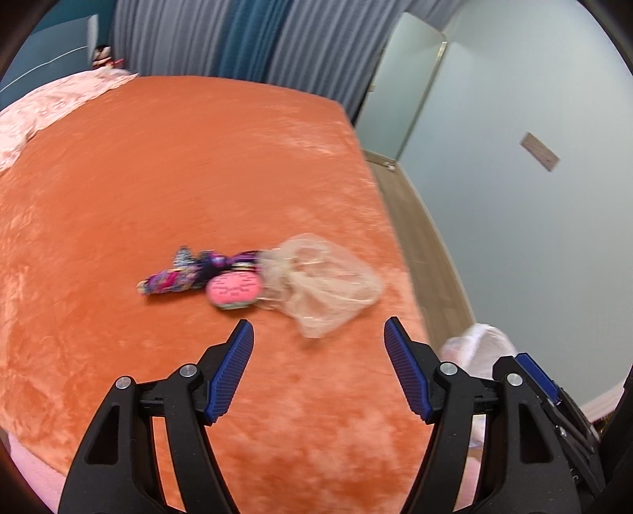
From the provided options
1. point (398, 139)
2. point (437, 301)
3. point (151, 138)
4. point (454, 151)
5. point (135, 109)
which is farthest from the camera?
point (398, 139)

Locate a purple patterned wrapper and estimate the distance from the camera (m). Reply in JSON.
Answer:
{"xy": [178, 277], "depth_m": 0.285}

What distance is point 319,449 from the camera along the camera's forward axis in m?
0.23

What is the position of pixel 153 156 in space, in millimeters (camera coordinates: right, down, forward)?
(-413, -256, 474)

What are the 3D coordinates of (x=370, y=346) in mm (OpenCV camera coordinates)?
(80, 134, 345)

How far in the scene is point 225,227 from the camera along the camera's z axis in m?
0.41

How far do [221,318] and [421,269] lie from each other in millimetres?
1208

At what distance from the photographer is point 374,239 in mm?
512

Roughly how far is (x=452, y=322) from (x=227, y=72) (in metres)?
2.25

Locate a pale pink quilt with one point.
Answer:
(48,107)

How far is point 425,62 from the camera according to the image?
1.39 metres

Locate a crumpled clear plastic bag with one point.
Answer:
(328, 277)

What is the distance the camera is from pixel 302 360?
0.30m

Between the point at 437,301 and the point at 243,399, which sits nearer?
the point at 243,399

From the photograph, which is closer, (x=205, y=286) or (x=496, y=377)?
(x=496, y=377)

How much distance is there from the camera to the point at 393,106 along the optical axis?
1711 mm

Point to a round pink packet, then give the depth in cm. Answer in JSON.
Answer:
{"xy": [234, 293], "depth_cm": 30.2}

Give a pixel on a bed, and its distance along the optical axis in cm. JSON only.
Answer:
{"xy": [158, 178], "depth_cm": 43.3}

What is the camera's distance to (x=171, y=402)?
57 mm

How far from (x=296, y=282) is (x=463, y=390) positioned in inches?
11.32

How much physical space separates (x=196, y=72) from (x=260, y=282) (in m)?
2.00

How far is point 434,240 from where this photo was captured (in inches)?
57.13
